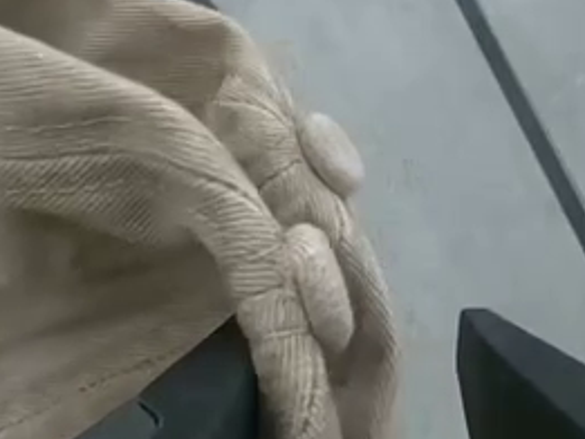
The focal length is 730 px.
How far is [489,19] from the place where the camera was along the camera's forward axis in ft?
6.225

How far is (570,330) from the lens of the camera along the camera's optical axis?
1.612 m

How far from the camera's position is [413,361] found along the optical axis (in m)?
1.385

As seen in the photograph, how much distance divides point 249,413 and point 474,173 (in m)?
1.633

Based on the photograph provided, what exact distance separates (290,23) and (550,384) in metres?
1.554

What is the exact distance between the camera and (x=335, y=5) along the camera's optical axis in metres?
1.652

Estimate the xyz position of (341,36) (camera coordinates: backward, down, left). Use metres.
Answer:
(-1.627, -0.410, -0.111)

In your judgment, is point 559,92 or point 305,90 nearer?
point 305,90

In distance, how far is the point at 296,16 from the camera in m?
1.585

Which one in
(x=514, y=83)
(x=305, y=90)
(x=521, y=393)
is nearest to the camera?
(x=521, y=393)

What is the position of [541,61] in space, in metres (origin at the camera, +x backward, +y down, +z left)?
(-1.930, -0.423, -0.664)

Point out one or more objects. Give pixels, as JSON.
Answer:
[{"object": "top button", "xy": [328, 148]}]

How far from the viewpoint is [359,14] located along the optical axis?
167.8cm

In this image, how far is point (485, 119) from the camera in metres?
1.743

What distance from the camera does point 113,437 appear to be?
0.219 feet

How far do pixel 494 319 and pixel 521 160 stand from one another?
1.736m

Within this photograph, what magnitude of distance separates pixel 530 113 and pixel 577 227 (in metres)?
0.310
